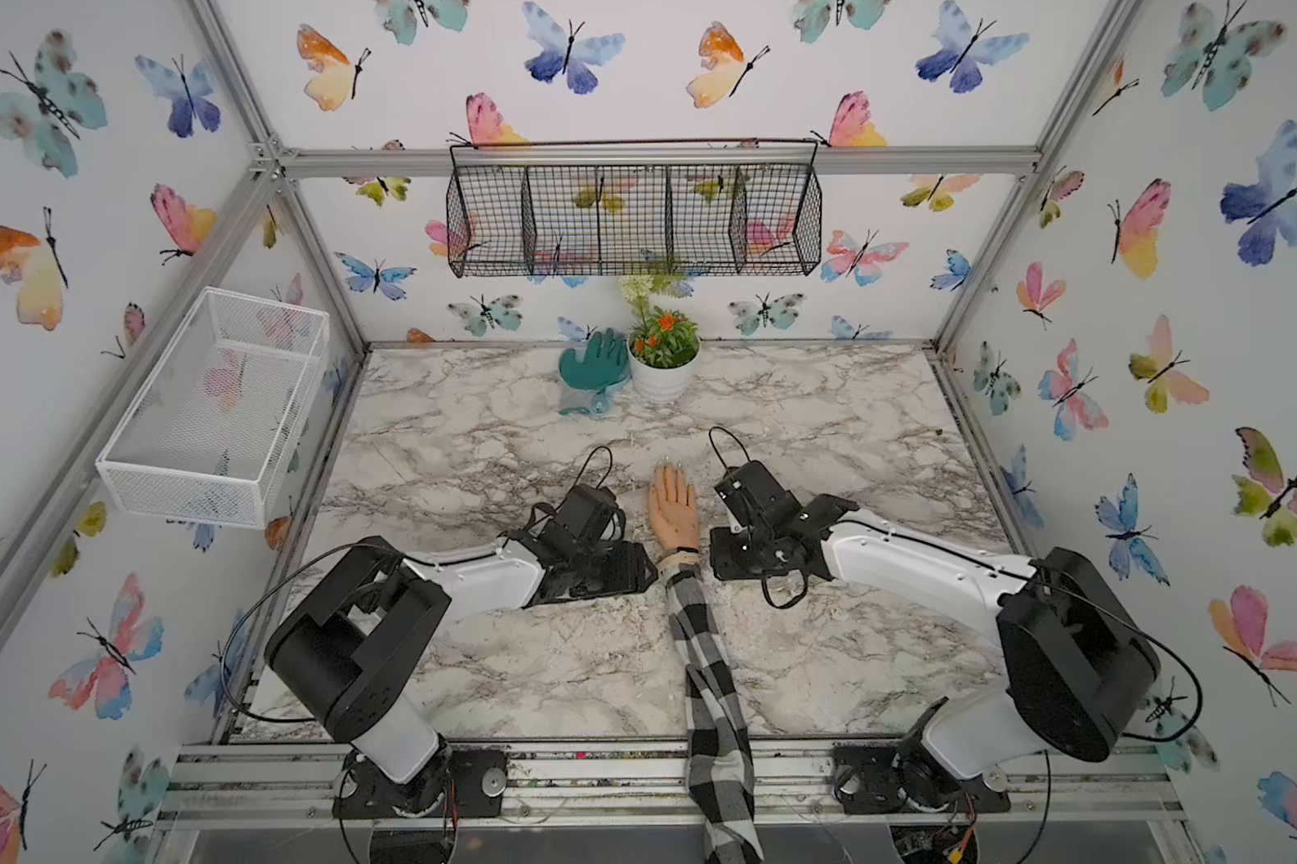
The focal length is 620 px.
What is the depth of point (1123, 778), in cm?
76.9
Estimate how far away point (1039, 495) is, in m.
1.013
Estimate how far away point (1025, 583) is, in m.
0.473
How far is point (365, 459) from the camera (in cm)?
106.5
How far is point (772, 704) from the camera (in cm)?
81.9
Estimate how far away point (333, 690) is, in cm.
44.9
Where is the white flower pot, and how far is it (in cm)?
(657, 385), 109.8 cm
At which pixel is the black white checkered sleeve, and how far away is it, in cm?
(719, 768), 71.0 cm
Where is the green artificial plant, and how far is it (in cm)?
(665, 339), 100.1 cm
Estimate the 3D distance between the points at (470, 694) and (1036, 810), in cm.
71.0
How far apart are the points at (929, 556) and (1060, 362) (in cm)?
61.4
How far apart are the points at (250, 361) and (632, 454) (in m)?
0.618
